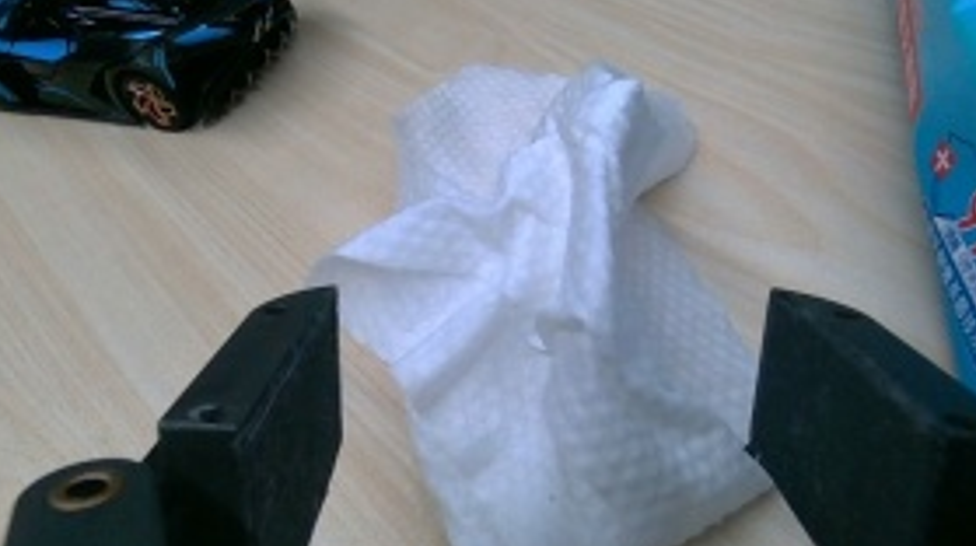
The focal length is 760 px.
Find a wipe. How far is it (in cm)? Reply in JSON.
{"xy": [631, 425], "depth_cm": 12.2}
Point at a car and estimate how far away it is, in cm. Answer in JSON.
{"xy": [127, 40], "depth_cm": 22.9}
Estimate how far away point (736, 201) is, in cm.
18.3
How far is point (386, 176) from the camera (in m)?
0.210
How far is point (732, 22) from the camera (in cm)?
22.9
